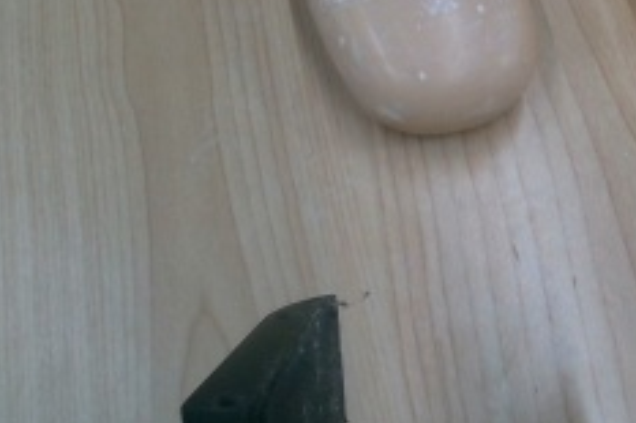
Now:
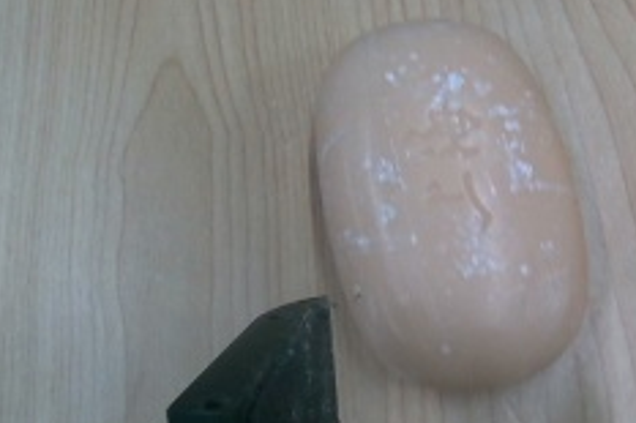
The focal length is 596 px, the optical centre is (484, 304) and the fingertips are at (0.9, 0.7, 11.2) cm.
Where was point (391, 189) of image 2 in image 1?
out of view
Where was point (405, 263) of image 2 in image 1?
[380, 9]
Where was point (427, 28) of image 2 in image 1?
out of view
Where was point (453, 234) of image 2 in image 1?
out of view
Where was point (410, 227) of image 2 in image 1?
out of view
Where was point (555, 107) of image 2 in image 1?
out of view
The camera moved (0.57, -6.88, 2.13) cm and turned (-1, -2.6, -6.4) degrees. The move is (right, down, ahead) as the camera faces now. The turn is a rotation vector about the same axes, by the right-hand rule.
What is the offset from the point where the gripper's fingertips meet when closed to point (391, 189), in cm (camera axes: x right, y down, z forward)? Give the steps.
Match in image 1: out of view, so can't triangulate
Depth by eye ≈ 12.7 cm
Right of the camera = (x − centre x) × depth ÷ focal length = (391 − 484) × 12.7 ÷ 596 = -2.0 cm
Down from the camera = (y − centre y) × depth ÷ focal length = (189 − 304) × 12.7 ÷ 596 = -2.5 cm
From the fingertips = (right, down, depth) − fingertips = (-2.0, -2.5, 12.7) − (0.9, 0.7, 11.2) = (-2.9, -3.2, 1.5) cm
Between the fingers? no
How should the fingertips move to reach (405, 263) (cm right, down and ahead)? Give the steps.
Match in image 1: (380, 9)
Lens distortion: small
Corrected for the turn = (380, 9) rotated by (1, 2.6, 6.4) degrees = (441, -11)
Disparity in y = -11 − 263 = -274 px
Pixels from centre = -11 − 304 = -315 px
Depth = (focal length × move down − pixels from centre × move ahead) ÷ disparity = (596 × (-6.88) − (-315) × 2.13) ÷ (-274) = (-4100.48 − (-670.95)) ÷ (-274) = -3429.53 ÷ (-274) = 12.5 cm
Right of the camera = (x − centre x) × depth ÷ focal length = (405 − 484) × 12.5 ÷ 596 = -1.7 cm
Down from the camera = (y − centre y) × depth ÷ focal length = (263 − 304) × 12.5 ÷ 596 = -0.9 cm
From the fingertips = (right, down, depth) − fingertips = (-1.7, -0.9, 12.5) − (0.9, 0.7, 11.2) = (-2.6, -1.6, 1.3) cm
Between the fingers? no
